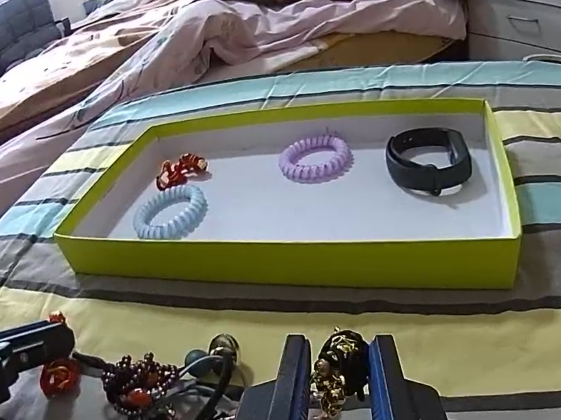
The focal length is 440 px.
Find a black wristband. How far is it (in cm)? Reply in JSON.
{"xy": [423, 177], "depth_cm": 26.0}
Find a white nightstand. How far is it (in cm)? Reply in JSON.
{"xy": [538, 1], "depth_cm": 100.2}
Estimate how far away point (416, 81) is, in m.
0.401
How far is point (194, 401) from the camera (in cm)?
18.3
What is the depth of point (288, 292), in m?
0.228
